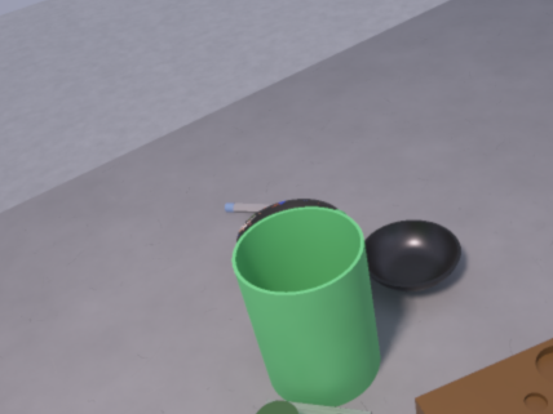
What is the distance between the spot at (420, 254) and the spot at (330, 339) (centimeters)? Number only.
18
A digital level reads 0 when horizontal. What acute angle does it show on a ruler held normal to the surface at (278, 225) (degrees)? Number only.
0
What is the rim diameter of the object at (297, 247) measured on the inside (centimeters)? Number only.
9
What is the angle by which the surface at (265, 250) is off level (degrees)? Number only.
90
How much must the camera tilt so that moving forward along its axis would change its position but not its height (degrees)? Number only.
35
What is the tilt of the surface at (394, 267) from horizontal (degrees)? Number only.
0
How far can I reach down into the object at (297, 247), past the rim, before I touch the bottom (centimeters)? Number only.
11
